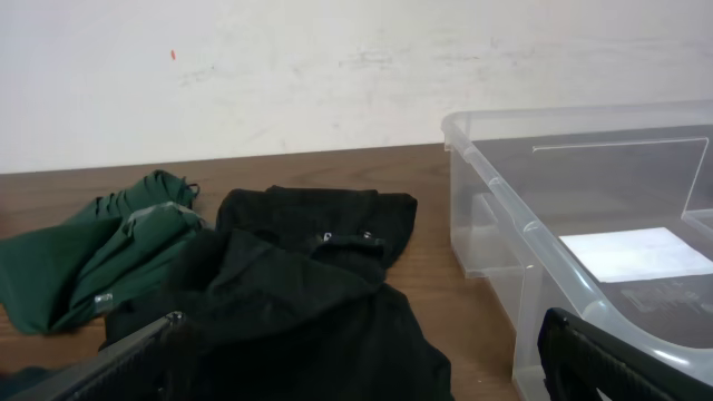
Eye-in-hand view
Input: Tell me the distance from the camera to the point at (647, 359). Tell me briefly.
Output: Depth: 6.5 cm.
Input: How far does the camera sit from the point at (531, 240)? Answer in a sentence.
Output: That's 18.4 cm.
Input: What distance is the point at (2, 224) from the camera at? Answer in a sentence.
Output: I'd estimate 45.2 cm.
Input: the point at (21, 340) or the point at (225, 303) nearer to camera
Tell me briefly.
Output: The point at (225, 303), it seems.
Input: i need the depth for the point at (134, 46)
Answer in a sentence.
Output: It's 49.7 cm away.
